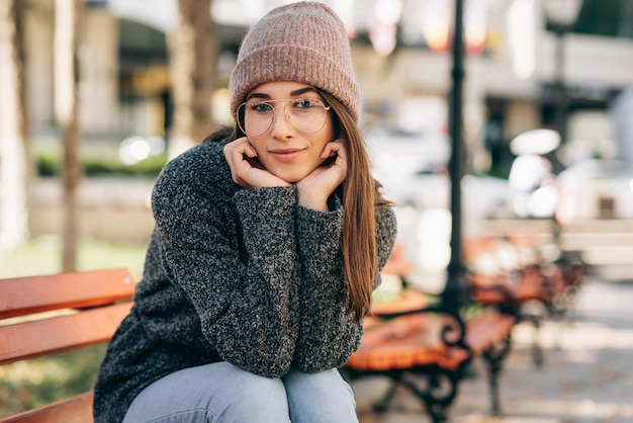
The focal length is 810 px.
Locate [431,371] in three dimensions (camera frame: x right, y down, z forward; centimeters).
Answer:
(57, 80, 406)

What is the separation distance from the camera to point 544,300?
244 inches

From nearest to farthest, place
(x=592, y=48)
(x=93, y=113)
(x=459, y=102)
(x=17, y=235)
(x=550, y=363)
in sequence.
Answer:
(x=459, y=102) < (x=550, y=363) < (x=17, y=235) < (x=93, y=113) < (x=592, y=48)

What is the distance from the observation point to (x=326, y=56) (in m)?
2.39

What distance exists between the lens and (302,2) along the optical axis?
2.54m

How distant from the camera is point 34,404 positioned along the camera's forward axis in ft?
14.7

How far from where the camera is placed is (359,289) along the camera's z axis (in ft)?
7.38

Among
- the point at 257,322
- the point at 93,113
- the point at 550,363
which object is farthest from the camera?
the point at 93,113

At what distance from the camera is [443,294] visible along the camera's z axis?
17.2 ft

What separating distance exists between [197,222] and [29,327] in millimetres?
626

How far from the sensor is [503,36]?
28.0m

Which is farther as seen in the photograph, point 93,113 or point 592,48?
point 592,48

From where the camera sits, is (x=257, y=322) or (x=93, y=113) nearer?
(x=257, y=322)

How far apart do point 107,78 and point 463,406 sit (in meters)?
19.6

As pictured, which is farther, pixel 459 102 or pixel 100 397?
pixel 459 102

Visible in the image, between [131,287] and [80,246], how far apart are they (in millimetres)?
8591

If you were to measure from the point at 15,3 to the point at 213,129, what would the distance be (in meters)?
8.02

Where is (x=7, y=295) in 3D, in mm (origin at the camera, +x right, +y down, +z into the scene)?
(-873, 239, 2295)

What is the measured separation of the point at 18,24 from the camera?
9859mm

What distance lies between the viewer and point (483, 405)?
16.9 feet

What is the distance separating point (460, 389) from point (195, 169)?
3730mm

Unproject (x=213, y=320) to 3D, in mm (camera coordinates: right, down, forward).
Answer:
(-272, 289, 2156)

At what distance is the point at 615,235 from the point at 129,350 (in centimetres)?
1266
